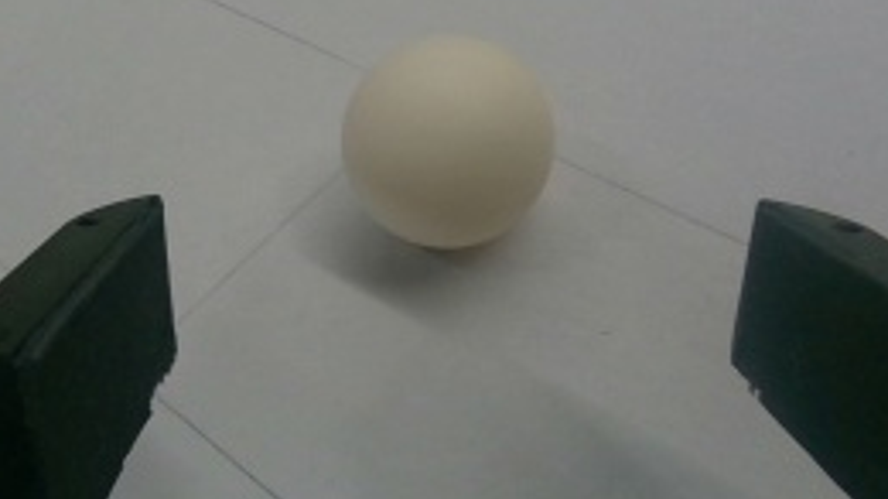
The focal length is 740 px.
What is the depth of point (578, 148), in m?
0.168
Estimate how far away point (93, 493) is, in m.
0.073
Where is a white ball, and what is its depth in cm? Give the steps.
Position in the image: (449, 138)
Edge pixels: (343, 143), (551, 143)
Size in pixels = 551 - 343 = 208 px
Real size ≈ 3.7 cm
Distance = focal length * real size / size in pixels = 740 * 3.7 / 208 = 13.2 cm
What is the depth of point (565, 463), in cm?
12.2
